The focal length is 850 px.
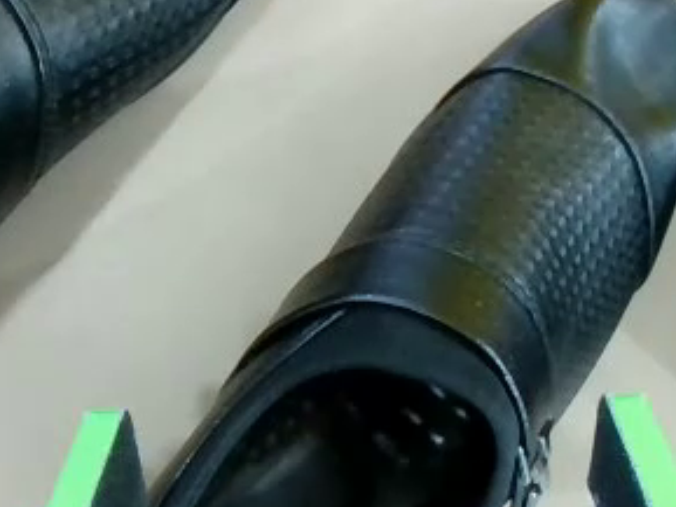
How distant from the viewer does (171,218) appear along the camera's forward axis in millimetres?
257

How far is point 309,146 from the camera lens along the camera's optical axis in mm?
263

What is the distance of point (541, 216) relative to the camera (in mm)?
210

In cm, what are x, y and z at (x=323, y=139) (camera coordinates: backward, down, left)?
(-26.4, -3.6, 0.4)

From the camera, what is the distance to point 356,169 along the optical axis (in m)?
0.265

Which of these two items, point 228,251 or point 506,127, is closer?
point 506,127

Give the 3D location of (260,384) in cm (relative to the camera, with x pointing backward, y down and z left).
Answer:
(-16.9, 2.6, 1.5)

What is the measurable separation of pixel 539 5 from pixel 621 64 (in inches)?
1.83

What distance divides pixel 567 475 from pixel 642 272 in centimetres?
7.3

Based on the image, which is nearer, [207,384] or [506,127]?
[506,127]

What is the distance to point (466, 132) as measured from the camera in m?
0.226

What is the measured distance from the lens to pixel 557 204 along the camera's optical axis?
21.5 cm

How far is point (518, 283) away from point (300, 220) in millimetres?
86

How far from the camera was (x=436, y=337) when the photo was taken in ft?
0.572

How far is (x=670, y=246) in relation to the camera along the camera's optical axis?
0.908ft

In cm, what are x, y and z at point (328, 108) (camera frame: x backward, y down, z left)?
(-26.5, -4.6, 0.3)

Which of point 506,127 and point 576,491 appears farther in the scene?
point 576,491

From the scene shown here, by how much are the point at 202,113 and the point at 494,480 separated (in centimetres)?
14.7

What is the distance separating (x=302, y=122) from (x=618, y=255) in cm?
10.5

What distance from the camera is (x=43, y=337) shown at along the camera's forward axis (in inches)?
9.81

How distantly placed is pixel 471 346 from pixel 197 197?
0.376 ft
